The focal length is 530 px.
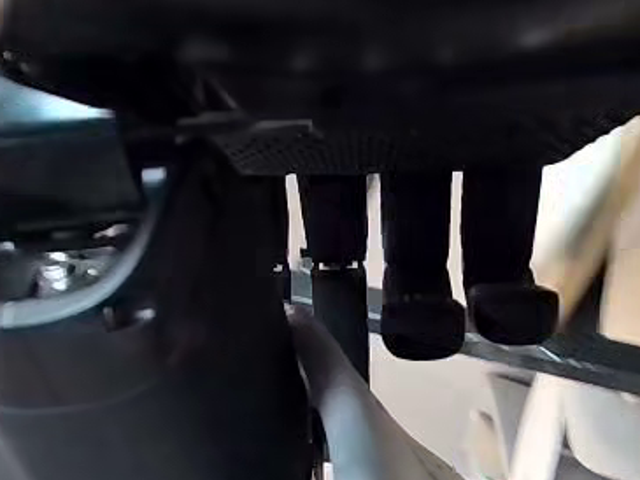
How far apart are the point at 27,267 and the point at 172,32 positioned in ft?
0.086

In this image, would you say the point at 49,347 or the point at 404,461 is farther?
the point at 404,461

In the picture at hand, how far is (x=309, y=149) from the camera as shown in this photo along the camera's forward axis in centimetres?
6.5

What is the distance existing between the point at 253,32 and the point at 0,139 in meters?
0.024

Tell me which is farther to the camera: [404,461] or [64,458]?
[404,461]

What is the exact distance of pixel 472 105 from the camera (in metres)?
0.057

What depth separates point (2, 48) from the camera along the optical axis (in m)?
0.047

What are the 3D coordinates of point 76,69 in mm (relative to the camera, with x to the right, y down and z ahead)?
(-20, -14, 48)

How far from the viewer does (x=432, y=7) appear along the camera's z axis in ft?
0.152

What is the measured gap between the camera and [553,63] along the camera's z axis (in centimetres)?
5.2

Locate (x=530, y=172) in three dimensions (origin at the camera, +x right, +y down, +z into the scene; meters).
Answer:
(0.045, -0.014, 0.114)

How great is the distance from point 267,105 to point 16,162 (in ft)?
0.076

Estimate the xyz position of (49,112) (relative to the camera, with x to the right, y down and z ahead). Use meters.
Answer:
(-0.024, -0.011, 0.050)

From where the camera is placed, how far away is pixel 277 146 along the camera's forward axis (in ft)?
0.205

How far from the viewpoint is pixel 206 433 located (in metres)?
0.059

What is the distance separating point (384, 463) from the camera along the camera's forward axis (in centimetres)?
7.2

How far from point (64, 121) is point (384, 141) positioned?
0.111ft

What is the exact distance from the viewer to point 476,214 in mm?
124

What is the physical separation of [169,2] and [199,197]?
0.019 m
